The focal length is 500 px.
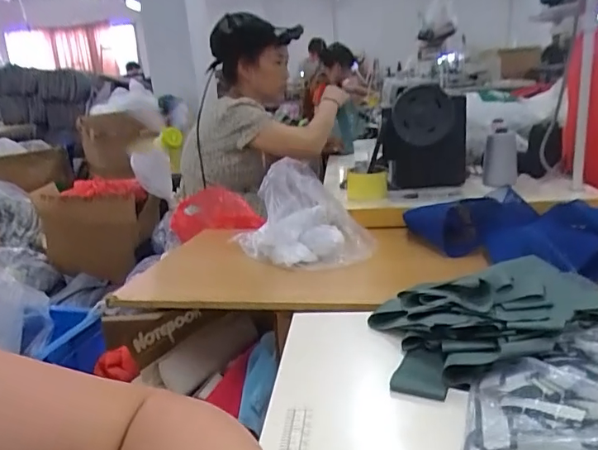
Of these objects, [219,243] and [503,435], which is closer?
[503,435]

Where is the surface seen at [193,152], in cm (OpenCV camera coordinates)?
(-28.7, -19.7, 136.3)

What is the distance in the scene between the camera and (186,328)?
0.816 meters

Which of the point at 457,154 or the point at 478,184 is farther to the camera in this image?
the point at 478,184

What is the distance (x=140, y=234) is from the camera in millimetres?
1084

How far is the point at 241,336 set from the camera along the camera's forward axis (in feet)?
2.646

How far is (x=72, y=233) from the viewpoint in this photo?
1.121 metres

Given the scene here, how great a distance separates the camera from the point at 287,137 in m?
1.293

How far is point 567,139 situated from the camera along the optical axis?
101.1 centimetres

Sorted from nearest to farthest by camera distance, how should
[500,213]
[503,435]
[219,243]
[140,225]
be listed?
[503,435] < [500,213] < [219,243] < [140,225]

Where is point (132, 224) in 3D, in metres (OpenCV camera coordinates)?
(-0.361, -0.001, 1.088)

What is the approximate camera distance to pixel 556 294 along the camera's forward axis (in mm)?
496

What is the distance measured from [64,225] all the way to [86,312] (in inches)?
17.60

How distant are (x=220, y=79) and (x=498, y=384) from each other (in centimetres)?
129.4

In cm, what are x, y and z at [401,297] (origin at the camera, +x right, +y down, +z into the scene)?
(11.6, 8.2, 56.5)

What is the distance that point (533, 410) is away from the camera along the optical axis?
36.7cm

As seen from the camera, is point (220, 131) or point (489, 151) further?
point (220, 131)

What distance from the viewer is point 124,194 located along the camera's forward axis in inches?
43.52

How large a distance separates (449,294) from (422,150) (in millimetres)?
534

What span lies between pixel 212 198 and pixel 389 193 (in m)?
0.360

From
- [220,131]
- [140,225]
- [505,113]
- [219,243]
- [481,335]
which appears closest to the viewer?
[481,335]

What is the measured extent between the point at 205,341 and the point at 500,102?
5.683ft
